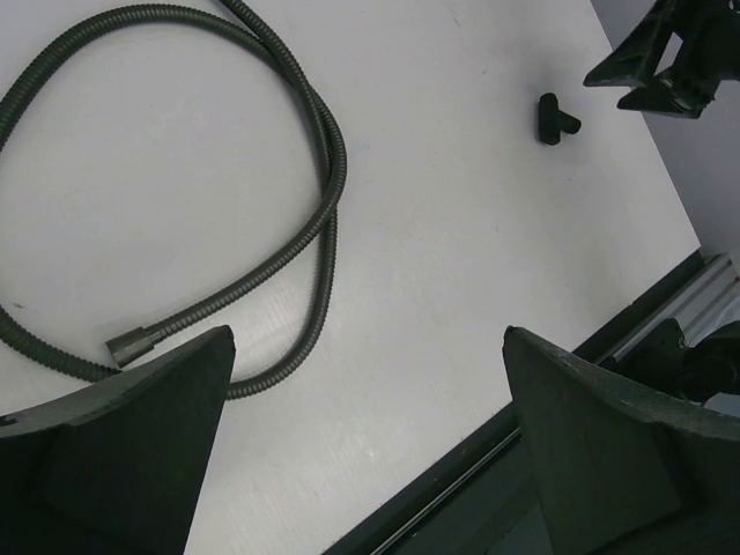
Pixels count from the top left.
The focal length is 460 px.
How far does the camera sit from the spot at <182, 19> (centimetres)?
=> 38.3
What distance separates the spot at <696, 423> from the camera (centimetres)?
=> 7.3
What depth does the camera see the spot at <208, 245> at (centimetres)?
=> 36.3
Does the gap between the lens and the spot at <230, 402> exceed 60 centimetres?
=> no
